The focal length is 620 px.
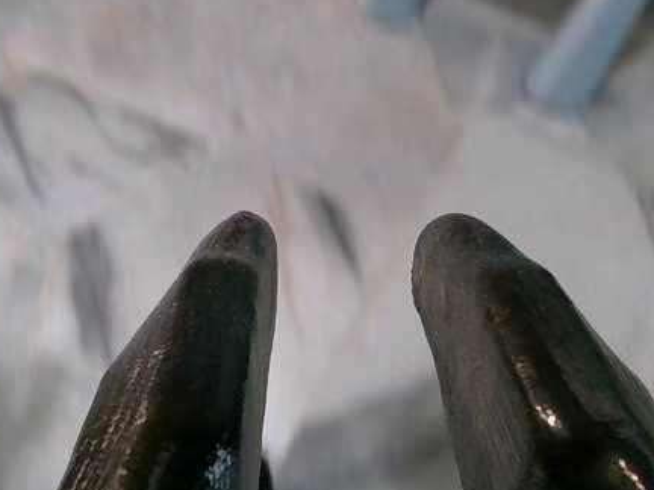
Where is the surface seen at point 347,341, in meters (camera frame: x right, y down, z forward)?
(0.024, 0.111, 0.724)

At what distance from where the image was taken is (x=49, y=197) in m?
0.76

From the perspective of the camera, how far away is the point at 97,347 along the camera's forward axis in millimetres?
706

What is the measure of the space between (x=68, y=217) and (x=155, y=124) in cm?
16.3

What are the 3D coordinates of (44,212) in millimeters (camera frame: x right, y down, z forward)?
(-353, -40, 752)

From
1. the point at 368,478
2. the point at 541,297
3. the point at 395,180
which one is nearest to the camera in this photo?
the point at 541,297

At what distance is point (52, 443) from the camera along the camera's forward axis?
673mm

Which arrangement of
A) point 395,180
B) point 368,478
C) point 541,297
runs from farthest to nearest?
point 395,180
point 368,478
point 541,297

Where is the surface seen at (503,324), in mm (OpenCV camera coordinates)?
(19, 9, 69)

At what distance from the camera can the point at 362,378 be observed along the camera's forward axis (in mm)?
712

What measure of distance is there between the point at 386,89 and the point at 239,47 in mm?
211

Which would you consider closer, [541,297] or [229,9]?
[541,297]

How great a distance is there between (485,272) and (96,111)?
0.81 metres

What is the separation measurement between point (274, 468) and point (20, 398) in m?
0.29

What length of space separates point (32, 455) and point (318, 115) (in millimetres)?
528

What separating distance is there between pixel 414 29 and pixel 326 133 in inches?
8.03

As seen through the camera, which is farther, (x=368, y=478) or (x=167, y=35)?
(x=167, y=35)

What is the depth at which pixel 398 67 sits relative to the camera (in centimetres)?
83.8

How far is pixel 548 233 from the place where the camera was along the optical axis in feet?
2.62

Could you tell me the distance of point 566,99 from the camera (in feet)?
2.64

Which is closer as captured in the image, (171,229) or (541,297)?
(541,297)

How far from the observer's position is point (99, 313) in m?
0.72

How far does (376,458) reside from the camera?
0.69m
